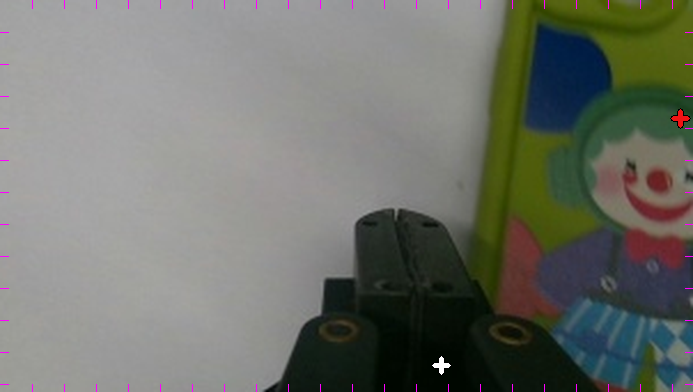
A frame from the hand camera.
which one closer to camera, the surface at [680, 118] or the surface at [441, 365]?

The surface at [441, 365]

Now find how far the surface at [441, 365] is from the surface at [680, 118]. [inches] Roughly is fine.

Approx. 4 inches

